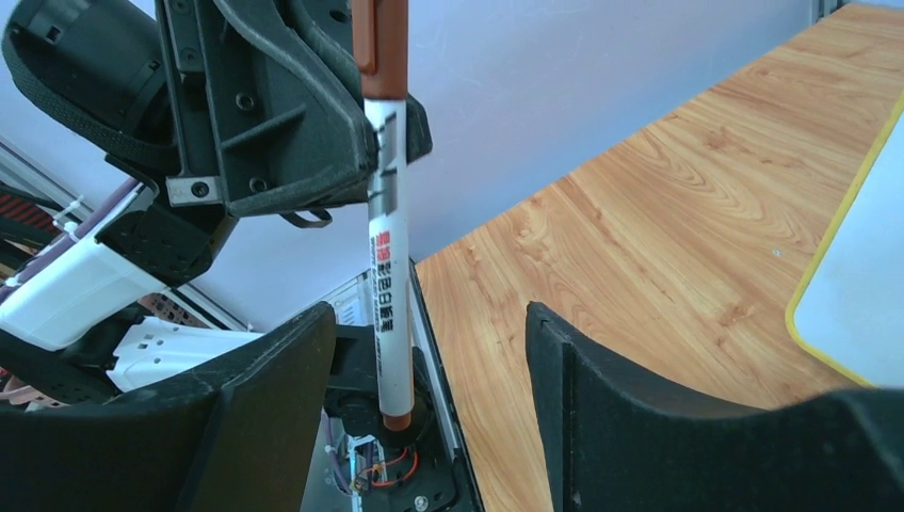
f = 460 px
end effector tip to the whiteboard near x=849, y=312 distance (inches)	13
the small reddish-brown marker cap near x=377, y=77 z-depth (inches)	4
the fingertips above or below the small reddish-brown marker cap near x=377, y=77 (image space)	below
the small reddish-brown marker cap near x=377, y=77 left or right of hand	left
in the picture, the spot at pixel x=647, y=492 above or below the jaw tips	below
